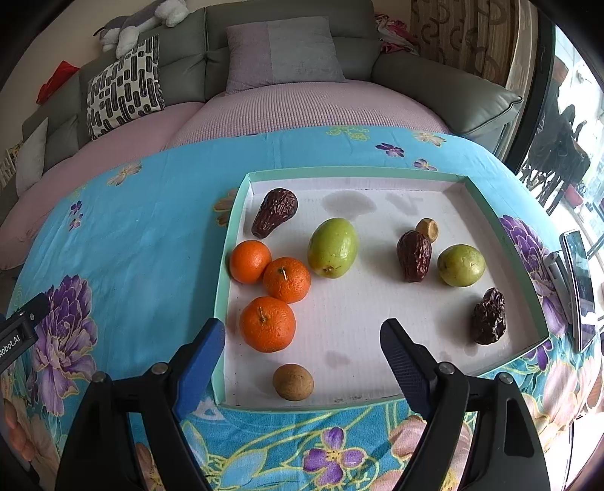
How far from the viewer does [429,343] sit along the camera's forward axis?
6.23 inches

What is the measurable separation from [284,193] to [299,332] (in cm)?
13.0

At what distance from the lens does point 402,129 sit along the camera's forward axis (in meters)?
0.39

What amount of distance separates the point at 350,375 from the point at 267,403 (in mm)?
64

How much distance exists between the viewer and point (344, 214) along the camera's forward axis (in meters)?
0.24

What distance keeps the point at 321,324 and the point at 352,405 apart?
0.07 meters

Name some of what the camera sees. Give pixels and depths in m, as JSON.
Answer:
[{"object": "shallow cardboard tray", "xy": [434, 327], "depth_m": 0.165}]

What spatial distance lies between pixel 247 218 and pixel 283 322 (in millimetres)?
137

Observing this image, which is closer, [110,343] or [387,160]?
[110,343]

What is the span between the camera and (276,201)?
215mm

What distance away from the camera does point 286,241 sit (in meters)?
0.22

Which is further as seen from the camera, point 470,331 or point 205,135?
point 205,135

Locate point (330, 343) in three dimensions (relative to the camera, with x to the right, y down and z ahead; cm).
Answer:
(2.2, 6.3, 16.5)

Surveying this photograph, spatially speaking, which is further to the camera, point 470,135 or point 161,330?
point 470,135

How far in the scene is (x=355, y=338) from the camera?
0.545ft

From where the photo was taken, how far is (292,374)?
0.13 m

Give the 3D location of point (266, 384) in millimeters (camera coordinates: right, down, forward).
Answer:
(-25, 90, 149)

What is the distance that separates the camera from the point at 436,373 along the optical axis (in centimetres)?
6.7
